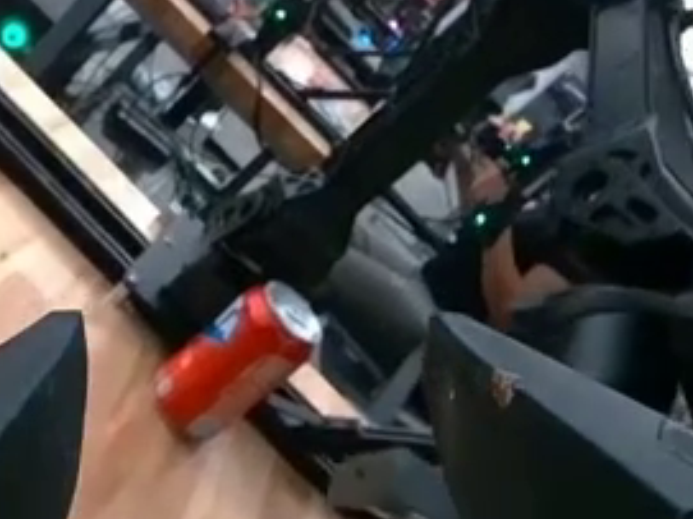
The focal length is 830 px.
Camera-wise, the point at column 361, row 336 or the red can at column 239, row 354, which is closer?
the red can at column 239, row 354
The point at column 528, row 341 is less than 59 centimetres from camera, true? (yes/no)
yes
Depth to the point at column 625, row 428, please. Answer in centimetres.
around 8.0 centimetres
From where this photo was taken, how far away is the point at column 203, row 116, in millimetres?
around 3259 millimetres
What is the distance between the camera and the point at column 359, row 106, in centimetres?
around 220.4 centimetres
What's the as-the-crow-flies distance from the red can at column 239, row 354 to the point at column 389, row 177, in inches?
around 7.1 inches
